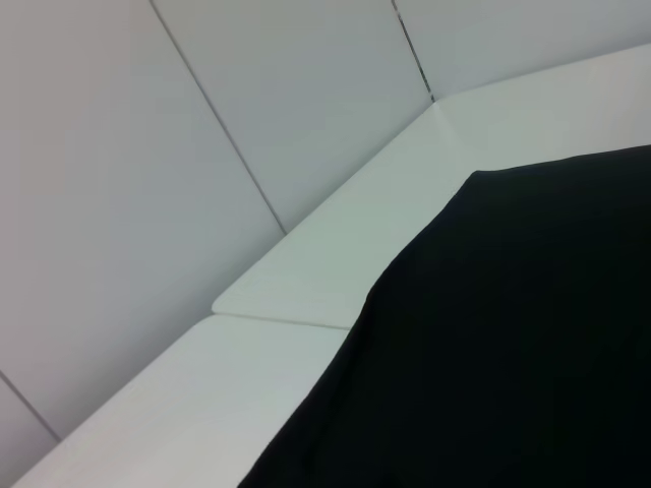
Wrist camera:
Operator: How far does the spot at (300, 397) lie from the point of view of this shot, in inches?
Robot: 20.7
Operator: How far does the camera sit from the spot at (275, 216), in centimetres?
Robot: 92.1
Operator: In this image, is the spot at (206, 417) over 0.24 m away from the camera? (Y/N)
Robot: Y.
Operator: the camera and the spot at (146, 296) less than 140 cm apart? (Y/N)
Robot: Y.
